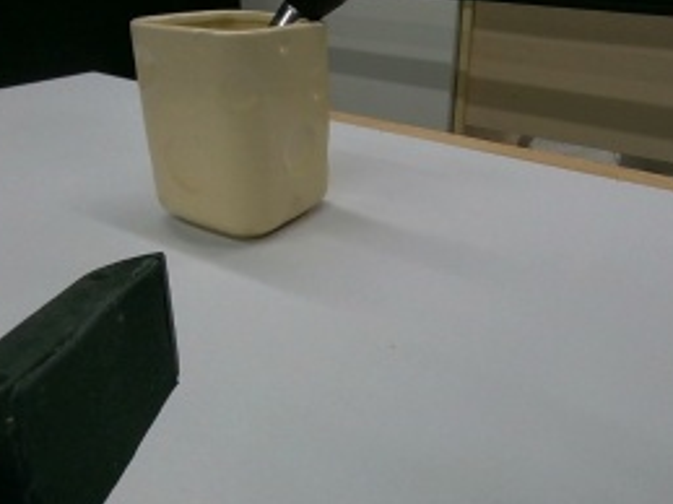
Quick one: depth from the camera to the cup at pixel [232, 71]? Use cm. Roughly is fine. 26 cm
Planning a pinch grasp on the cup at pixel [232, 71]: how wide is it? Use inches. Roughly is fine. 4 in
